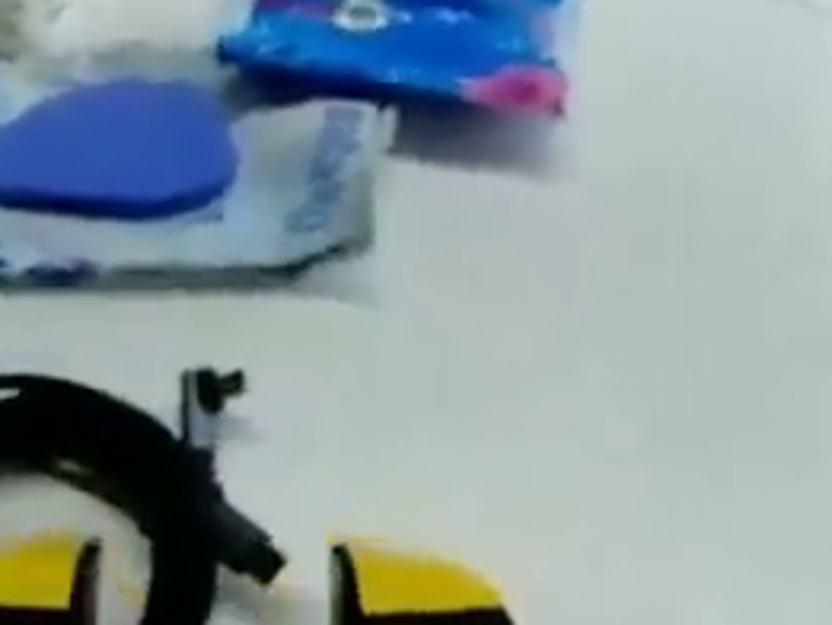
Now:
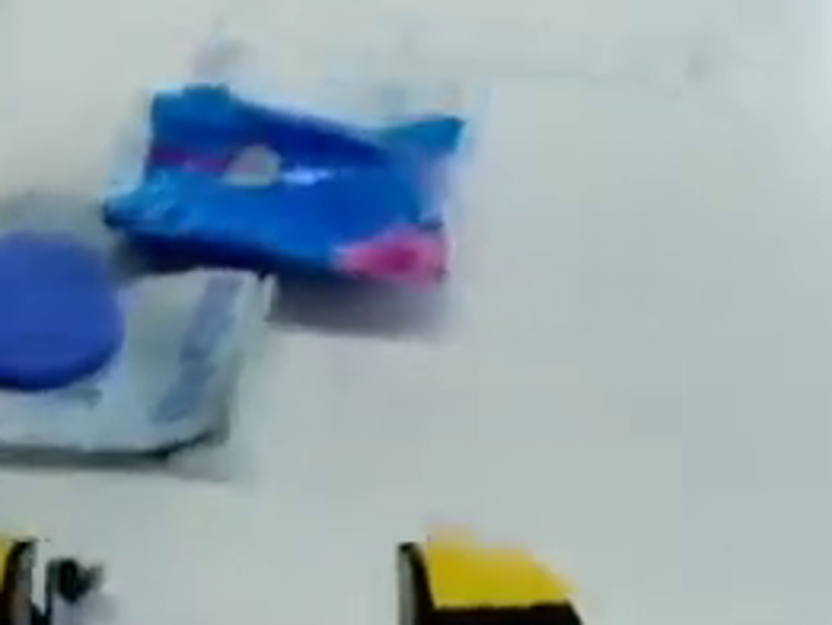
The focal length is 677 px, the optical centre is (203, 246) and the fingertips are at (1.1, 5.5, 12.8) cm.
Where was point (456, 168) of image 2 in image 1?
[561, 24]
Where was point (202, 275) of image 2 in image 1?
[319, 106]
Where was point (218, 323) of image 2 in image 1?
[343, 147]
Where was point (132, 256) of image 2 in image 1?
[244, 89]
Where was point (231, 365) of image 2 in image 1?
[361, 181]
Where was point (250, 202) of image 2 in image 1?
[362, 42]
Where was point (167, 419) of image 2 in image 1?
[301, 230]
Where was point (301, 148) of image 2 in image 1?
out of view
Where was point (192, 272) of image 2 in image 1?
[308, 104]
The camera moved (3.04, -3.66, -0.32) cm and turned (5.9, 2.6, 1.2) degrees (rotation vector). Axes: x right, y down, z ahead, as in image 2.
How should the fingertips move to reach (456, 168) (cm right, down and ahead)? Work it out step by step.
In image 1: (561, 24)
Lens distortion: too large to triangulate
Depth ≈ 22.9 cm
Right of the camera ≈ 9.0 cm
Down from the camera ≈ -2.8 cm
From the fingertips = (right, down, depth) − fingertips = (9.0, -2.8, 22.9) − (1.1, 5.5, 12.8) = (7.9, -8.3, 10.1) cm
Between the fingers? no
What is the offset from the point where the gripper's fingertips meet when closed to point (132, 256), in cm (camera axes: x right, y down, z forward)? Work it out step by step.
In image 1: (244, 89)
Lens distortion: small
Corrected for the turn = (244, 89) rotated by (-5.9, -2.6, -1.2) degrees = (210, 161)
Shift in y = 161 − 256 = -95 px
Pixels from centre = 161 − 246 = -85 px
Depth = (focal length × move down − pixels from centre × move ahead) / shift = (677 × (-3.66) − (-85) × (-0.32)) / (-95) = (-2477.82 − 27.2) / (-95) = -2505.02 / (-95) = 26.4 cm
Right of the camera = (x − centre x) × depth / focal length = (132 − 203) × 26.4 / 677 = -2.8 cm
Down from the camera = (y − centre y) × depth / focal length = (256 − 246) × 26.4 / 677 = 0.4 cm
From the fingertips = (right, down, depth) − fingertips = (-2.8, 0.4, 26.4) − (1.1, 5.5, 12.8) = (-3.9, -5.1, 13.6) cm
Between the fingers? no
